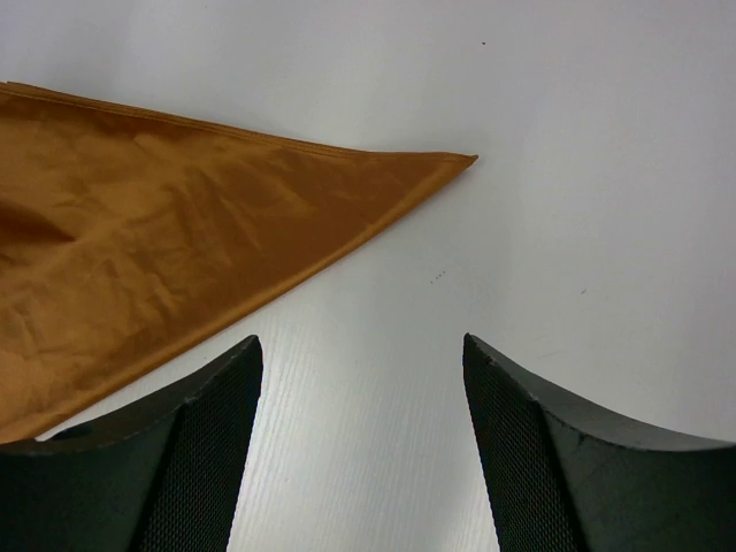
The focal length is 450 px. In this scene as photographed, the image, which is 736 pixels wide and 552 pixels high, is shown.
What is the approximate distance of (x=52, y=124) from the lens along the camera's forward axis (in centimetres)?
43.1

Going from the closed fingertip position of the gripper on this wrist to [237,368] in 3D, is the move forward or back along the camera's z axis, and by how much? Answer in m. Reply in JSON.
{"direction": "back", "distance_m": 0.031}

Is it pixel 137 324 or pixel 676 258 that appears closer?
pixel 676 258

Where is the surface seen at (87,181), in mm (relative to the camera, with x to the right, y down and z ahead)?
(-259, -90, 415)

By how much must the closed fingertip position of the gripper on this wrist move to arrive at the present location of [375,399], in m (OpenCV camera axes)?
(0.009, 0.073, 0.194)

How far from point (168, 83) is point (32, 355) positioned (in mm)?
276

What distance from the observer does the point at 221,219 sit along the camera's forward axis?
0.39 meters

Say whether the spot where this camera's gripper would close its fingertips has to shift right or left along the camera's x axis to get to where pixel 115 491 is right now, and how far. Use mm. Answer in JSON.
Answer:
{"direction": "left", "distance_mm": 33}

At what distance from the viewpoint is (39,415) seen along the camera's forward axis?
0.38 metres

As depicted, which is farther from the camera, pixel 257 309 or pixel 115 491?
pixel 257 309

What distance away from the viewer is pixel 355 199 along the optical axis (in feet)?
1.21

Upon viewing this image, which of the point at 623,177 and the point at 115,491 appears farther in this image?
the point at 623,177

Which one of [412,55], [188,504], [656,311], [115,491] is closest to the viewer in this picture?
[115,491]

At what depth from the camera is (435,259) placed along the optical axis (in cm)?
35.2

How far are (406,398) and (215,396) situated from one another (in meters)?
0.26

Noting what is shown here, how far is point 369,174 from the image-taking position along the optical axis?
37.0 centimetres

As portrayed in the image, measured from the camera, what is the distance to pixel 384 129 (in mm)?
376

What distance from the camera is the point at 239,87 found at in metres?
0.41

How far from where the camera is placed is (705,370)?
31.0cm

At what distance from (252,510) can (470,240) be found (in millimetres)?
268

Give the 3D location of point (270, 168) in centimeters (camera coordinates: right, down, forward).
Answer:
(-8.2, -9.3, 38.6)

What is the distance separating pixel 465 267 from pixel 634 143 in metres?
0.16

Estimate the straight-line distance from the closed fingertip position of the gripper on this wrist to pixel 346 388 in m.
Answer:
0.21

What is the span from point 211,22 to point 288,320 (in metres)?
0.29

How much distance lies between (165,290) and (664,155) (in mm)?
414

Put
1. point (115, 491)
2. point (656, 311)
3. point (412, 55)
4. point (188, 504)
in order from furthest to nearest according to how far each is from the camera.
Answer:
1. point (412, 55)
2. point (656, 311)
3. point (188, 504)
4. point (115, 491)

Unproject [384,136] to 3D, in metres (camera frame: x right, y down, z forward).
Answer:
(0.016, -0.118, 0.376)
